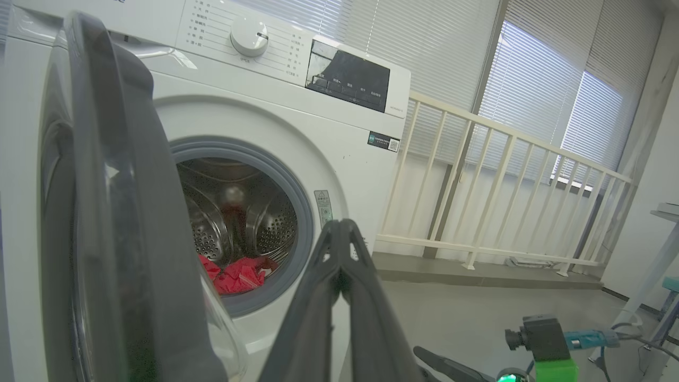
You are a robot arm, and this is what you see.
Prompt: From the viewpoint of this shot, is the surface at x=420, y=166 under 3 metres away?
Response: yes

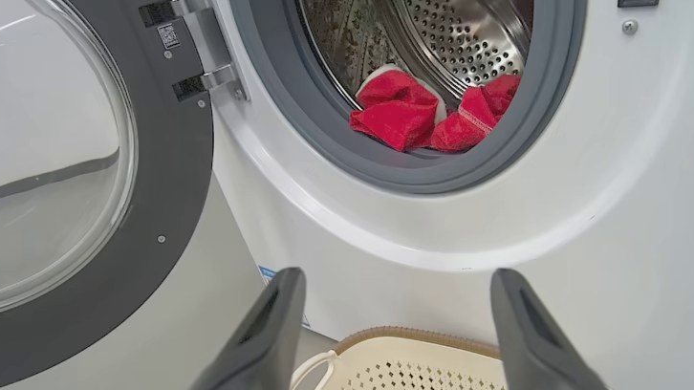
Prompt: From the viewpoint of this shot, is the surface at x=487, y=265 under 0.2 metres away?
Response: no

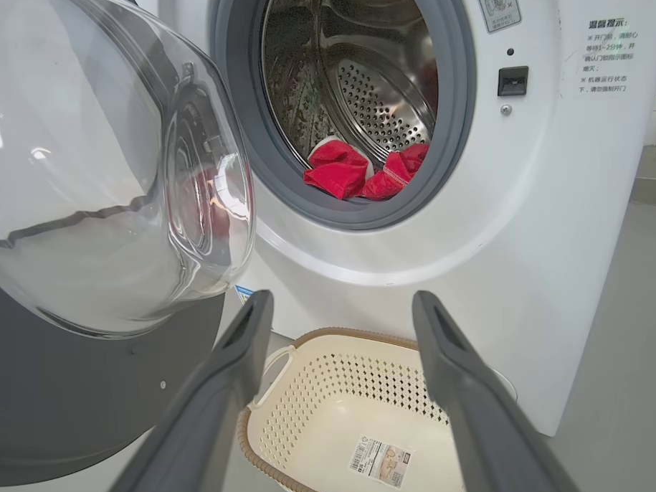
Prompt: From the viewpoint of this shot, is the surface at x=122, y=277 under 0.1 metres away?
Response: no

